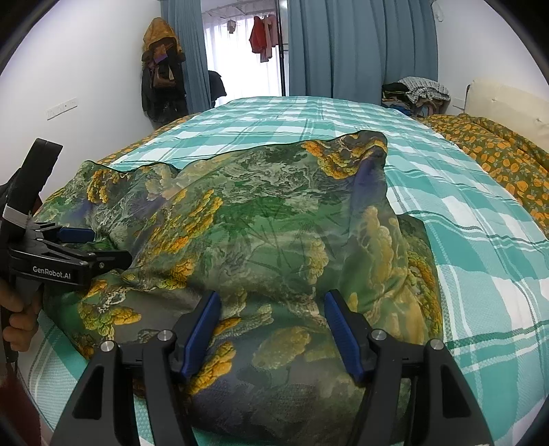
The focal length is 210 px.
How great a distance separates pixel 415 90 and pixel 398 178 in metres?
1.92

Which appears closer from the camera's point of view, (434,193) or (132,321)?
(132,321)

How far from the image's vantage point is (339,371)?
0.07 meters

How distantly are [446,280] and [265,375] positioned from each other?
0.19m

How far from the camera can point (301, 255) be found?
12.9cm

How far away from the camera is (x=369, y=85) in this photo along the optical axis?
4.813ft

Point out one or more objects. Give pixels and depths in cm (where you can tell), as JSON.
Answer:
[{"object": "bed", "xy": [463, 240]}, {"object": "folded jacket", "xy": [261, 240], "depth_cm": 13.6}]

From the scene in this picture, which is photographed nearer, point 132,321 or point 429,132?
point 132,321

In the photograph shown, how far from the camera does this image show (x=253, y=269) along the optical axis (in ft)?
0.41

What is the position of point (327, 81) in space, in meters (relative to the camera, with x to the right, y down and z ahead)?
(0.548, -1.567, 1.621)

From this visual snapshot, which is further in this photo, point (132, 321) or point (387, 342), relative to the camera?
point (132, 321)

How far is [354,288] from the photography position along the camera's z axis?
0.12 meters

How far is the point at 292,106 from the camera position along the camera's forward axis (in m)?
0.85

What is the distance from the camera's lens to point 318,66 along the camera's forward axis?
4.998 feet

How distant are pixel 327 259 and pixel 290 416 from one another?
3.60 inches

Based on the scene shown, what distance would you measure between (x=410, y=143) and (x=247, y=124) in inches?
20.54

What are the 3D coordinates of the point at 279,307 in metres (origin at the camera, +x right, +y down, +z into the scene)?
(0.004, 0.038, 0.114)

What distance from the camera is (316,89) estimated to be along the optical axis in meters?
1.69
